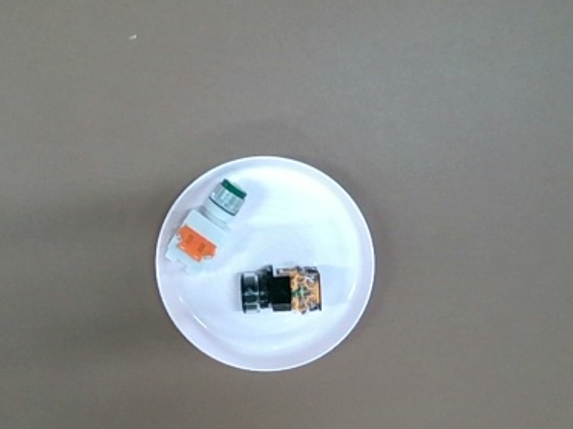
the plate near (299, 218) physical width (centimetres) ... 19
